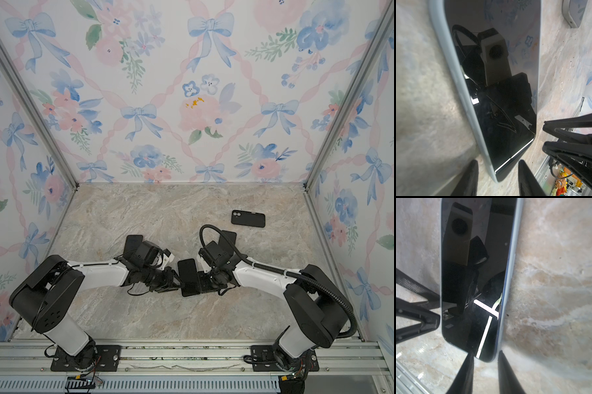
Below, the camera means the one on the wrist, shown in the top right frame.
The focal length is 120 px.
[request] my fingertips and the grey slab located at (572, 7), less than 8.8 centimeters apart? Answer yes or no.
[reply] No.
